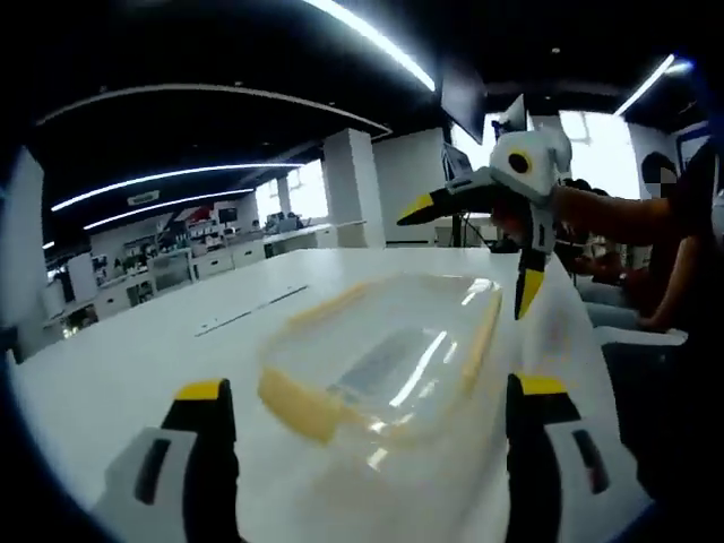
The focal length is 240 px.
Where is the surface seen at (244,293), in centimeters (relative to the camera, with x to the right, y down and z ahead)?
(-32.9, 6.2, 58.5)

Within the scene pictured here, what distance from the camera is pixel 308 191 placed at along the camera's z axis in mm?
5648

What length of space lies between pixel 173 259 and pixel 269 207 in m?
5.078

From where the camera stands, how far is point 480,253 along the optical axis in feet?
2.108

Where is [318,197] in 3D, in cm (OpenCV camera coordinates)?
(-116.5, -177.3, 551.6)

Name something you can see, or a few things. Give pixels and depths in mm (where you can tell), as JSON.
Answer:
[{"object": "thin strip", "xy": [249, 311], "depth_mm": 450}, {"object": "clear plastic storage box", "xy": [390, 356]}, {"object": "white table", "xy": [136, 362]}]

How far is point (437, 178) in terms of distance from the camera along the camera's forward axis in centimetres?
464.8

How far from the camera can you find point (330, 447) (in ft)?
0.473

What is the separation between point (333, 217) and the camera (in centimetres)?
477.6

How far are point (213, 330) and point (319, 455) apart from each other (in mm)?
349

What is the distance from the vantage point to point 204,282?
0.810 m

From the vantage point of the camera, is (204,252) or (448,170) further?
(204,252)

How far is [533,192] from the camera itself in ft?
0.622

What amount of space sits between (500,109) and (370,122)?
2.603 meters

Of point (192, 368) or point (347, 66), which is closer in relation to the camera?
point (192, 368)

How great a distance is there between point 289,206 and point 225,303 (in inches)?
239.31

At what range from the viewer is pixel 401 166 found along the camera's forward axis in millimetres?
4979

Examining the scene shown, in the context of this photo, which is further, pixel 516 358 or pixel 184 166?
pixel 184 166
